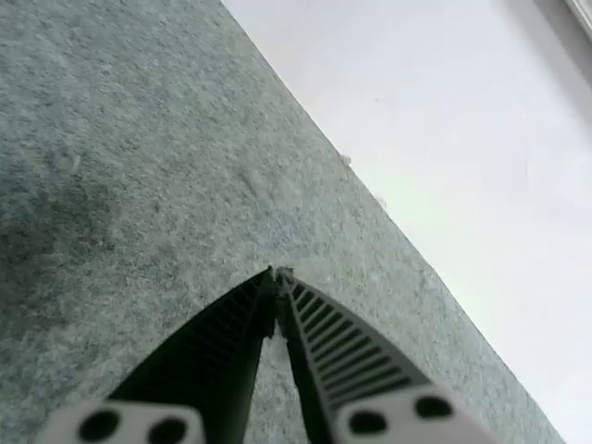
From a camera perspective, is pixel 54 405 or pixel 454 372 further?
pixel 454 372

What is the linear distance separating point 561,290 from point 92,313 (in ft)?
1.598

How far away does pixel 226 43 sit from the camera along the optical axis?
0.435 m

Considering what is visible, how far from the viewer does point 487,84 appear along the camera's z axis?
41.5cm

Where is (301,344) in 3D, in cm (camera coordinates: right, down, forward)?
(0.1, 3.0, 10.1)

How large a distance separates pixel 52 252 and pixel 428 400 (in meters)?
0.182

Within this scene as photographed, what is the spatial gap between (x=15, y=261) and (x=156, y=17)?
271 millimetres

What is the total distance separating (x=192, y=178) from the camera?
0.289m

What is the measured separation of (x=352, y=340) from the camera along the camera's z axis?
0.317 ft

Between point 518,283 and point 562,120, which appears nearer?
point 562,120

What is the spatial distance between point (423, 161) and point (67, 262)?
1.237 ft

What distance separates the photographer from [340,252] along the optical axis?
0.382 m

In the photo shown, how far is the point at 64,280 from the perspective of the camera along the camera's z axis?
0.631ft

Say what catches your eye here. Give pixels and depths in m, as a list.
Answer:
- grey mat [111, 140]: 0.255 m

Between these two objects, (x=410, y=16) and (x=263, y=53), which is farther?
(x=263, y=53)

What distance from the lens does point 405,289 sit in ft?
1.423

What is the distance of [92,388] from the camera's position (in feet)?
0.583

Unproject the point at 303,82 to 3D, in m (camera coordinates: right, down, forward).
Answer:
(0.009, -0.159, 0.477)
